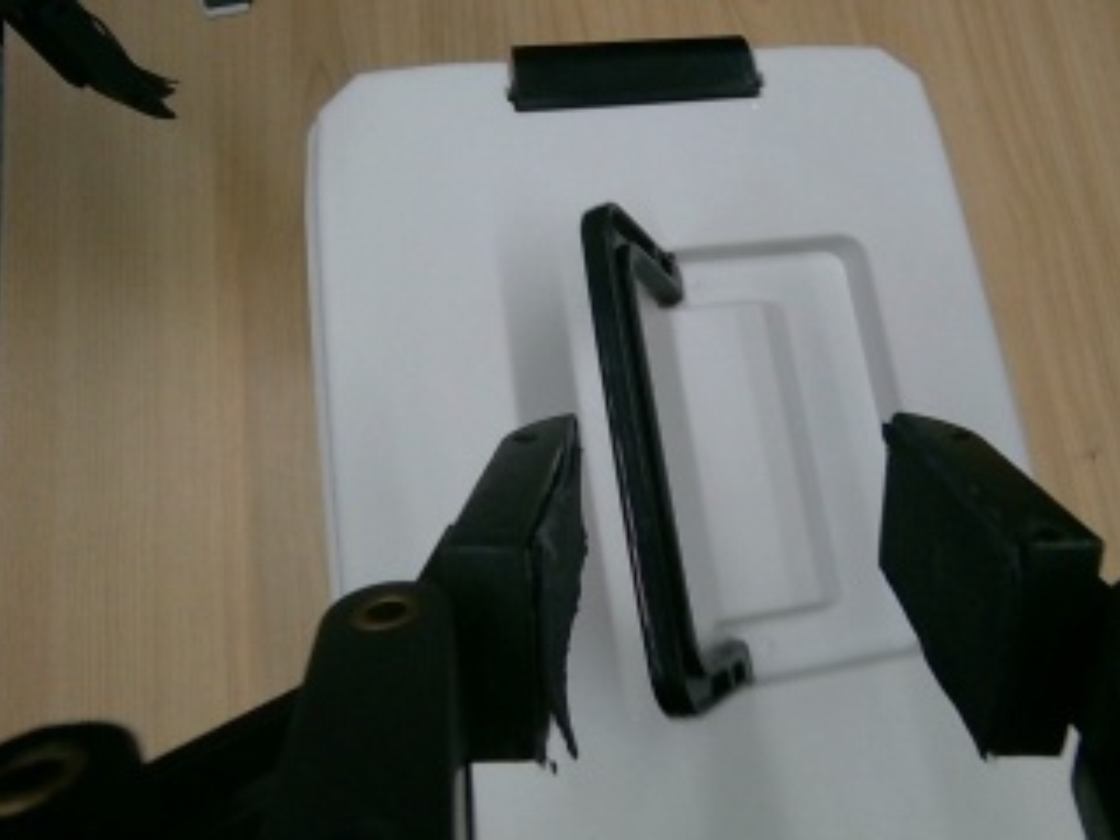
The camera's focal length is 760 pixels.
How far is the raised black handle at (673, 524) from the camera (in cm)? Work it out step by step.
True size ≈ 10.8 cm
Edges: (617, 209), (707, 708)
Size in the image = sqrt((707 - 617)^2 + (708 - 209)^2) = 507 px
Distance = focal length * true size / size in the image = 760 * 10.8 / 507 = 16.2 cm
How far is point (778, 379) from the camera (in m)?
0.20
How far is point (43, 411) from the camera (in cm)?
30.7
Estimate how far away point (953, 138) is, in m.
0.39
